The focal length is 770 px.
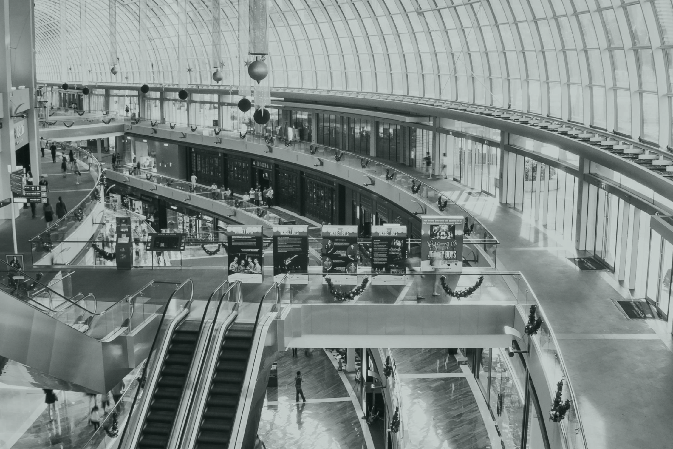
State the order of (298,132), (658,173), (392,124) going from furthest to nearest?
(298,132)
(392,124)
(658,173)

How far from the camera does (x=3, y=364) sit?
49.0ft

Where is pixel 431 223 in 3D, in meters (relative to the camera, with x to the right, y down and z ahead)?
(2.47, -0.01, 20.04)

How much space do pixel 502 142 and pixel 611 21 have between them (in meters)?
11.3

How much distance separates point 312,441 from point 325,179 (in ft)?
84.1

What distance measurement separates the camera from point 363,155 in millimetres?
48792

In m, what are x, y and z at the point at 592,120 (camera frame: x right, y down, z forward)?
(8.47, -3.43, 25.66)

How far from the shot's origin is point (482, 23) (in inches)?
1296

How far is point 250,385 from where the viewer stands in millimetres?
14847

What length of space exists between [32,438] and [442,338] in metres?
11.8

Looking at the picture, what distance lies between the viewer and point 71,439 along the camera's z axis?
21.3 metres

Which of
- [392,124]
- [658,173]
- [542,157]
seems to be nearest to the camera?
[658,173]

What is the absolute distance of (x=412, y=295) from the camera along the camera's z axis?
19.6m

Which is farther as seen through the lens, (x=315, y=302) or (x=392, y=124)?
(x=392, y=124)

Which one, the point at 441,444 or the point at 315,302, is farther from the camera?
the point at 441,444

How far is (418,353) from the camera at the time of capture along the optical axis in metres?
31.0

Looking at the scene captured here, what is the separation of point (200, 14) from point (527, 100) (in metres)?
41.4

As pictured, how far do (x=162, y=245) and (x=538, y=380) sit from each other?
1241 centimetres

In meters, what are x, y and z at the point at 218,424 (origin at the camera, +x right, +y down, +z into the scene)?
(-2.17, 3.68, 14.14)

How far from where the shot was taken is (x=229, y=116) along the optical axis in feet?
224

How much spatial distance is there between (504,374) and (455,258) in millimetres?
5937

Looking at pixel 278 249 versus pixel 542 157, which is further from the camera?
pixel 542 157

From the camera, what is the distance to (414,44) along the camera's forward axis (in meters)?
41.0
